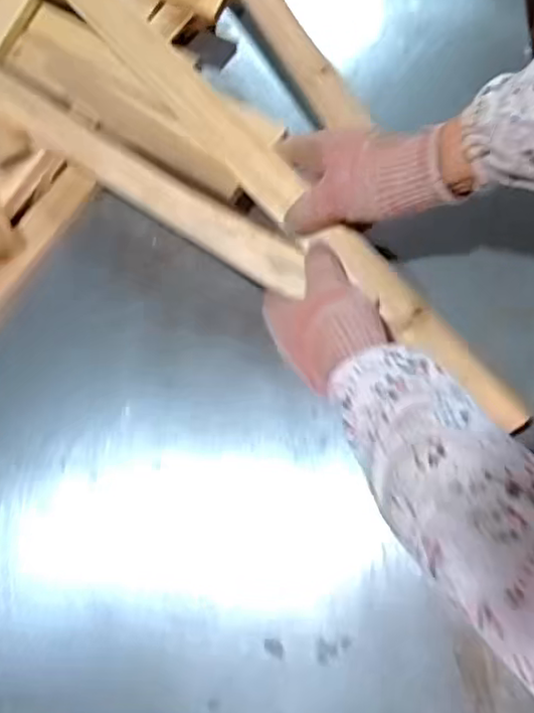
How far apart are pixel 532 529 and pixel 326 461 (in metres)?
0.254

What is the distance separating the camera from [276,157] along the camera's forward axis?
0.543 meters

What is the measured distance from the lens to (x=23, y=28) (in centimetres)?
66.6

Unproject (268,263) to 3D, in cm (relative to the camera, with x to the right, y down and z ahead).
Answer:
(0.1, -7.8, 53.2)

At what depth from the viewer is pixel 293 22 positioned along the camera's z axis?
656 millimetres

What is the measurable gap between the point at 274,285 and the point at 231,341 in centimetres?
8.8

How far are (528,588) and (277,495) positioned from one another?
284 millimetres

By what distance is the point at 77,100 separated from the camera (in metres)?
0.630

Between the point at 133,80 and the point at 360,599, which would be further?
the point at 133,80

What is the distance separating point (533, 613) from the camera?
0.954 ft

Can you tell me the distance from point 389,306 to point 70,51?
43.8 centimetres

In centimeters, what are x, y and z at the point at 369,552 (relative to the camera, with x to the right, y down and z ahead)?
(8.4, 16.0, 53.8)

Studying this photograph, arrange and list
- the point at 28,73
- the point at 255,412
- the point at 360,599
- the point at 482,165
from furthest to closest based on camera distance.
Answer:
1. the point at 28,73
2. the point at 255,412
3. the point at 360,599
4. the point at 482,165

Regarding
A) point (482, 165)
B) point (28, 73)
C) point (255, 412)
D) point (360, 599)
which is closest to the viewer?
point (482, 165)

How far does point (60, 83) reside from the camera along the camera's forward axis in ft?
2.097

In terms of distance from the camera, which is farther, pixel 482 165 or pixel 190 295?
pixel 190 295

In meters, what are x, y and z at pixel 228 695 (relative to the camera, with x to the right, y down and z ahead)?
(-0.029, 0.255, 0.497)

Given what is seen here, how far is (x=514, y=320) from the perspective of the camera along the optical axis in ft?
1.841

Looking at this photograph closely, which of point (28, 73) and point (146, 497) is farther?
point (28, 73)

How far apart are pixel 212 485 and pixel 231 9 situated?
50.1 cm

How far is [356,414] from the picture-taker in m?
0.412

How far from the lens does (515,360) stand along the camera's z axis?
1.831ft

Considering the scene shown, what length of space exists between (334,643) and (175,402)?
0.240 m
